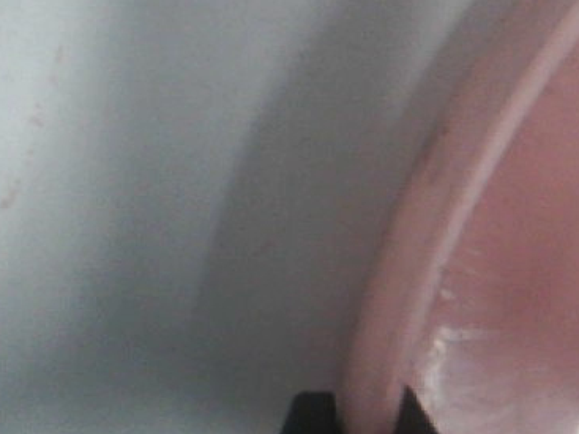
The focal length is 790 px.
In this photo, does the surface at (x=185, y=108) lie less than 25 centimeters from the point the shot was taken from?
yes
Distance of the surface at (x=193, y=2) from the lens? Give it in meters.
About 0.109 meters.
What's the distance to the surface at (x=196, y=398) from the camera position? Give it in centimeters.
It's about 12.6 centimeters away.
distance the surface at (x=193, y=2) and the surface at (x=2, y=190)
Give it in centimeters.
Somewhere around 3.6 centimeters.
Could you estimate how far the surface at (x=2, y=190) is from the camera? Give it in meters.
Estimated at 0.107 meters.
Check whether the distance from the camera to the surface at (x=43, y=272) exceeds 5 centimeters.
yes
